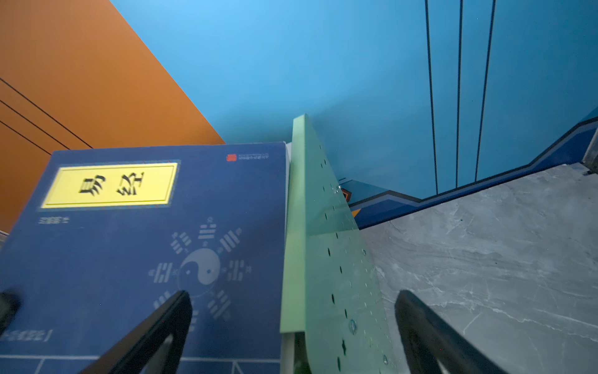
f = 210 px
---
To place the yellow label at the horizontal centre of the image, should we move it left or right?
right

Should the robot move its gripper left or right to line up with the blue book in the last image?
left

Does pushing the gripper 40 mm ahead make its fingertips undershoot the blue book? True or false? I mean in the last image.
true

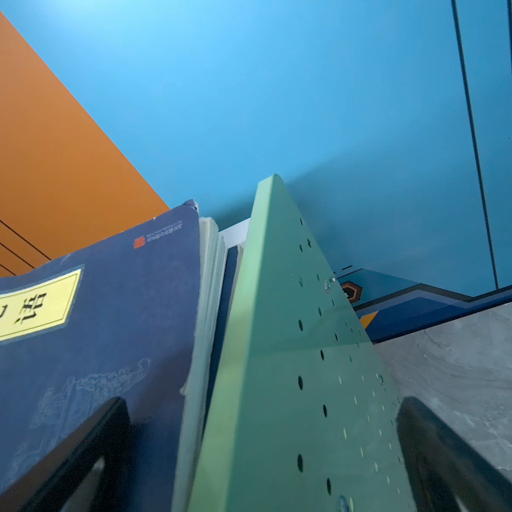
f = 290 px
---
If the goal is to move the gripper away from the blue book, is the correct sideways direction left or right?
right

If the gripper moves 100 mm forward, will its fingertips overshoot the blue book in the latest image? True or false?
true

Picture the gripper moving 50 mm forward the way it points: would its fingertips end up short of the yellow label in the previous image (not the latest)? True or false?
true

